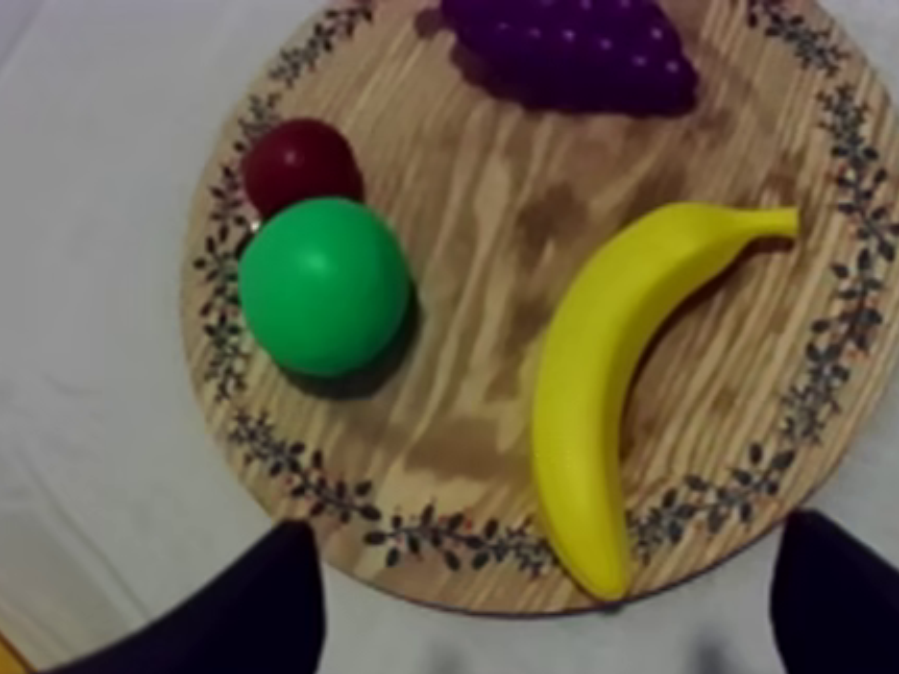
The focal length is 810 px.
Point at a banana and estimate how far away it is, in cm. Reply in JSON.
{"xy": [614, 387], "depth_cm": 29.3}
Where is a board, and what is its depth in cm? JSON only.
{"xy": [484, 251], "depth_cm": 35.0}
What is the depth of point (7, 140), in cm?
46.0
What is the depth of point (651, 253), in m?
0.295
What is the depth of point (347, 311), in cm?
29.9
